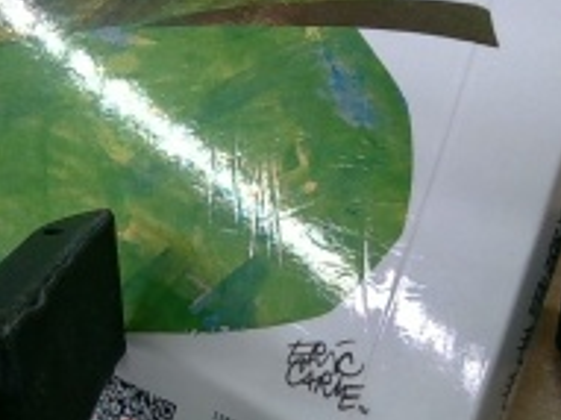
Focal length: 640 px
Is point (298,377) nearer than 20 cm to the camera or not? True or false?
true
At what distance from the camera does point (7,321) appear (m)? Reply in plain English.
The z-distance from the camera to point (7,321) is 0.062 m.
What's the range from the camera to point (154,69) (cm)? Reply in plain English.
Point (154,69) has a depth from the camera of 10.0 cm.
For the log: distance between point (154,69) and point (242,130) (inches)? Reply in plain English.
Between point (154,69) and point (242,130), the distance is 0.8 in.
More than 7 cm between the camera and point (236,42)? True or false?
true
